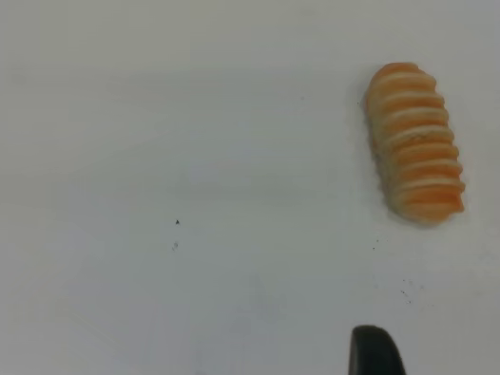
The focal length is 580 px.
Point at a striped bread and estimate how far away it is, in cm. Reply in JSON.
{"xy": [415, 142], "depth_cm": 47.3}
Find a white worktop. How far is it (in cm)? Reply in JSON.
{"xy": [137, 190], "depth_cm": 49.4}
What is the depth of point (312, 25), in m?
0.558
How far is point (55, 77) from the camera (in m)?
0.532
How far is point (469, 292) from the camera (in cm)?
46.8
